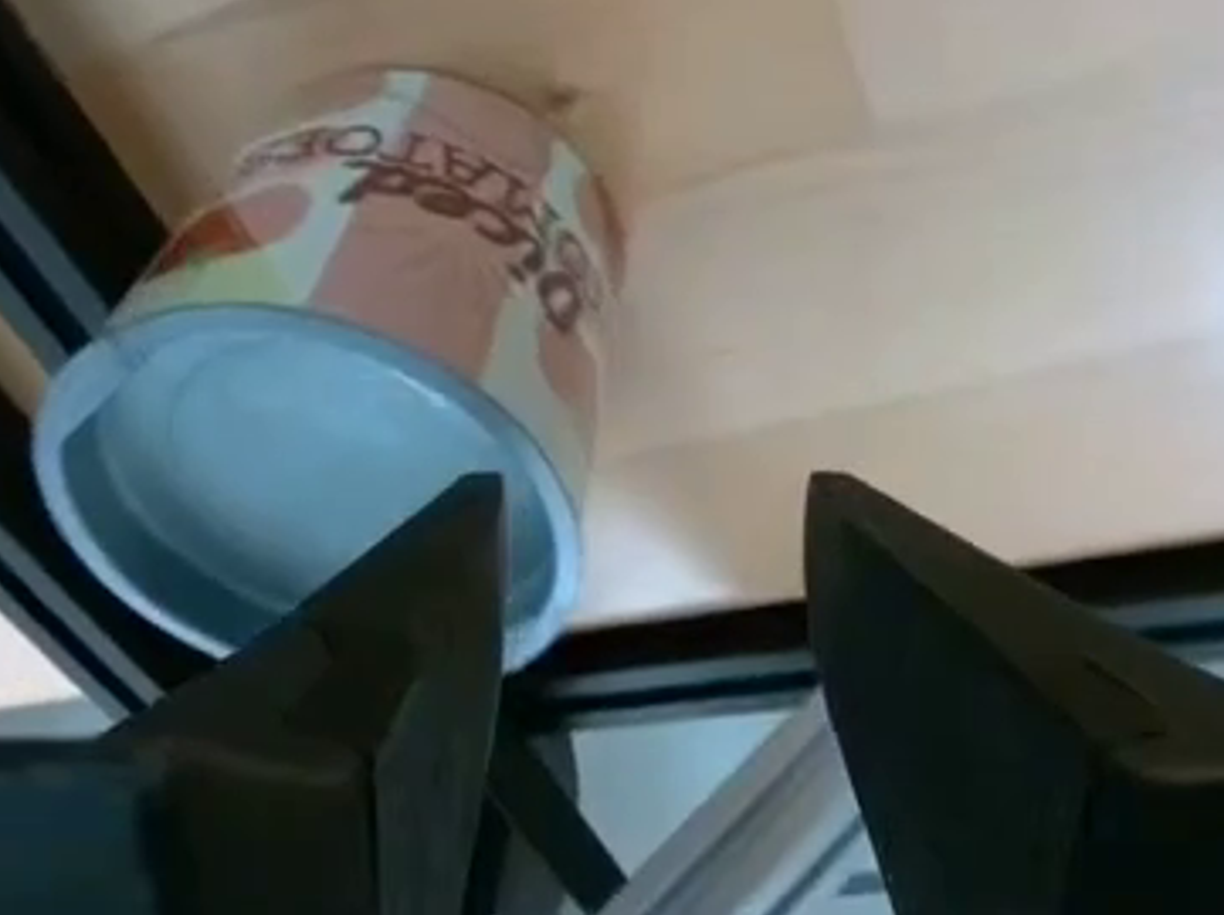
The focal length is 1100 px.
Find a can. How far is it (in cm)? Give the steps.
Location: (452, 238)
Opposite edges: (107, 332), (597, 401)
Span in pixels = sqrt((597 - 107)^2 + (401 - 332)^2) = 495 px
Real span: about 5.6 cm
Distance = focal length * real span / span in pixels = 1100 * 5.6 / 495 = 12.4 cm
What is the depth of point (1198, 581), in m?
0.190
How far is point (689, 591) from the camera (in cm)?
22.0
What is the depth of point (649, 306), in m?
0.175
